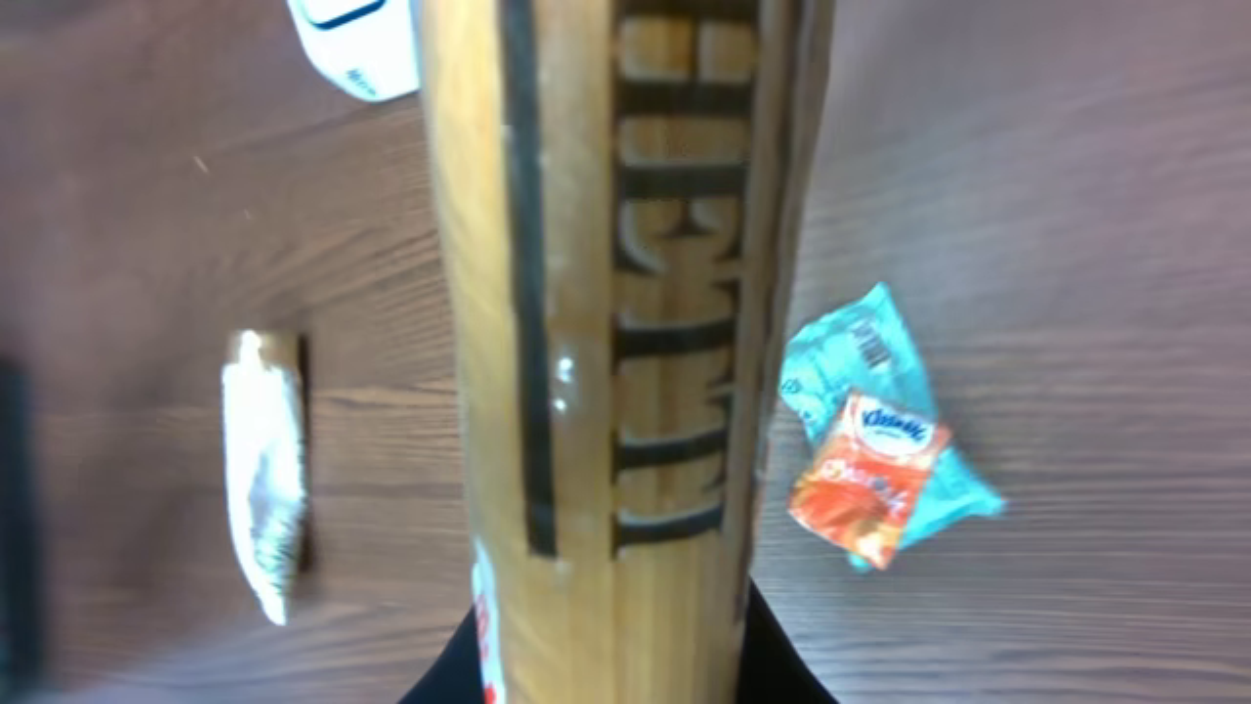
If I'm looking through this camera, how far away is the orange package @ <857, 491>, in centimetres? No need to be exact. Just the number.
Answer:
30
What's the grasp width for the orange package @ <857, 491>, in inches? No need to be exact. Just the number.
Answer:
2
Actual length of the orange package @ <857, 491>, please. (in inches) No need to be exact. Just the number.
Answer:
3
